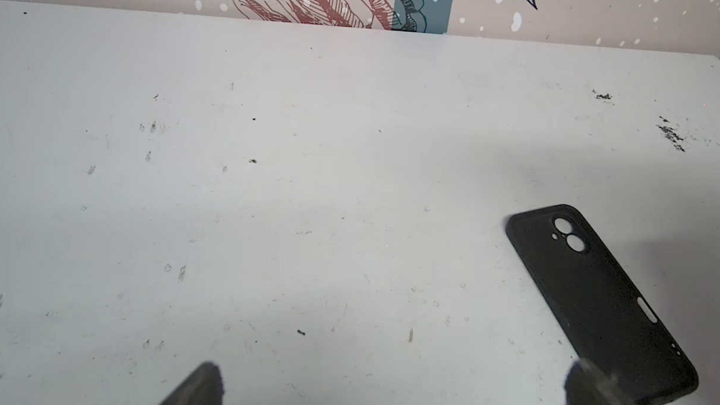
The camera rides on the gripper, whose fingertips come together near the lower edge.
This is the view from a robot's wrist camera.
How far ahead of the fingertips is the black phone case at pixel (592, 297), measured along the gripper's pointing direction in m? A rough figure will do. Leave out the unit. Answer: 0.17
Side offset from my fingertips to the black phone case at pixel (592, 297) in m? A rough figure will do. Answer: right by 0.16
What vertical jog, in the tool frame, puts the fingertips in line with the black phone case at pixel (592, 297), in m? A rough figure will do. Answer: down by 0.14
